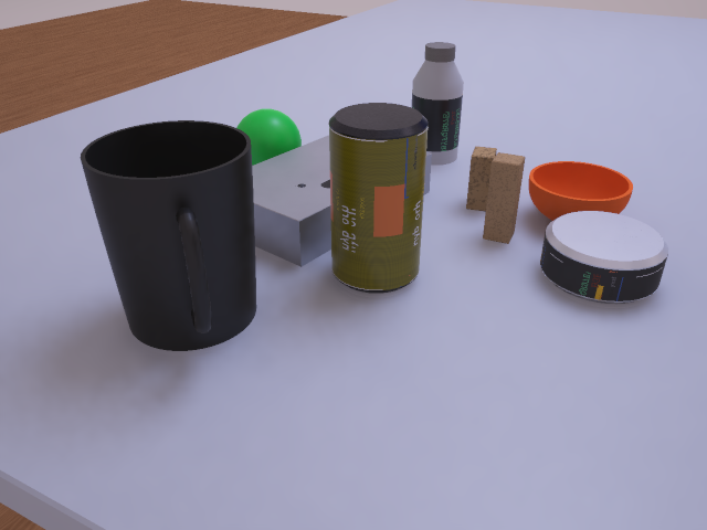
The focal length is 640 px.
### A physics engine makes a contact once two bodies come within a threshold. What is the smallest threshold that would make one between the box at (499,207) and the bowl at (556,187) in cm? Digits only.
2.1

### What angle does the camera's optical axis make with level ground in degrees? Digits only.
31

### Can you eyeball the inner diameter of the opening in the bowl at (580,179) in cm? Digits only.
7.8

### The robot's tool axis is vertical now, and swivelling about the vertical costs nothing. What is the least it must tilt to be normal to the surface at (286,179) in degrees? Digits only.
0

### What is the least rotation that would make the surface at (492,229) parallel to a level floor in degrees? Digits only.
90

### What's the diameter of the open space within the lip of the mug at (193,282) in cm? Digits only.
9.3

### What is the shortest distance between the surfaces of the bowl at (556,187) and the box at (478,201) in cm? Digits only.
3.1

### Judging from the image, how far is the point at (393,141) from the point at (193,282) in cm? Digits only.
15.1

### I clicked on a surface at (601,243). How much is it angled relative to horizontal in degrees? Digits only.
0

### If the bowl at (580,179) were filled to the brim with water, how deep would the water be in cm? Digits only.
3.5

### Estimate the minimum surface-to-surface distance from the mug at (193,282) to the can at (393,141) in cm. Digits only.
5.5

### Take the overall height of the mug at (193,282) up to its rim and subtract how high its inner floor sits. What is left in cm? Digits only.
11.3

